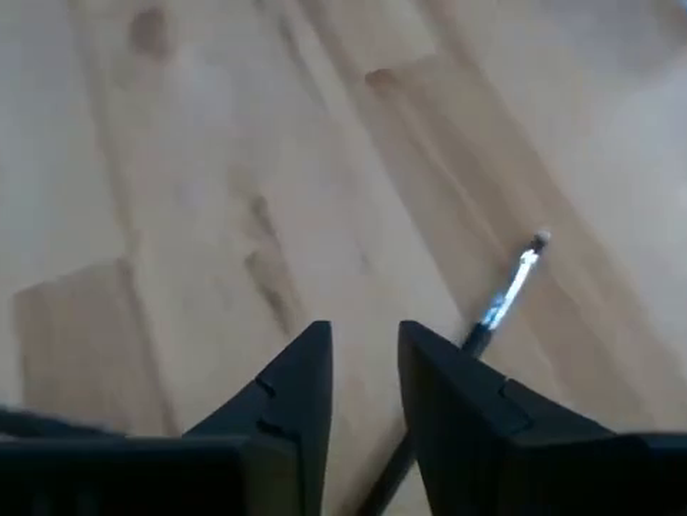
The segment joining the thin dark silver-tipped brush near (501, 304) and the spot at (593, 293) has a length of 0.03m.
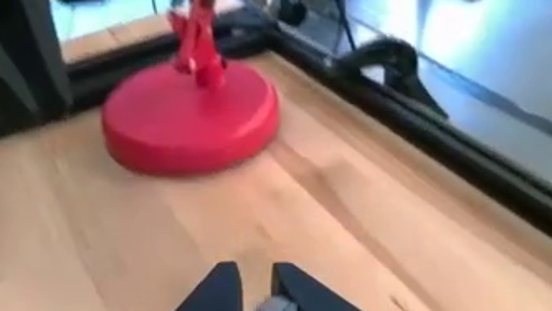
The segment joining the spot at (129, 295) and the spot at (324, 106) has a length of 0.24m.
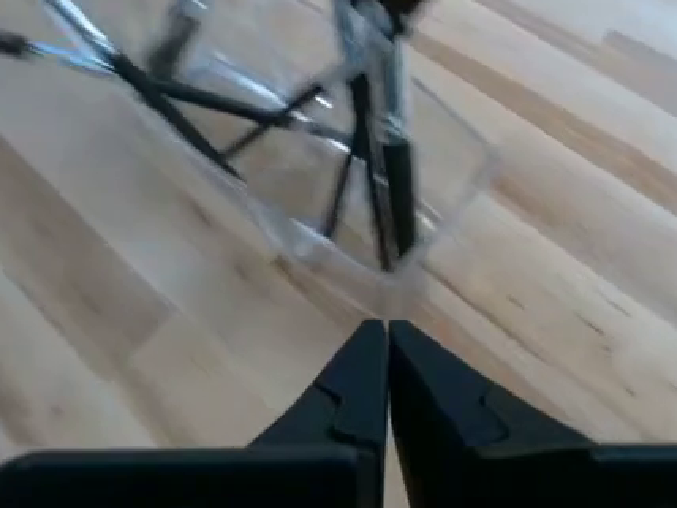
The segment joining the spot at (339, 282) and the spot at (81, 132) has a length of 0.16m.
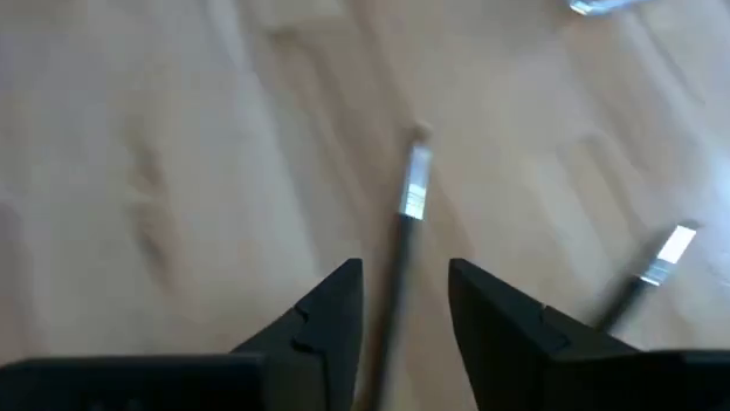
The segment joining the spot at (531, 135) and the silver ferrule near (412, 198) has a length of 0.06m.
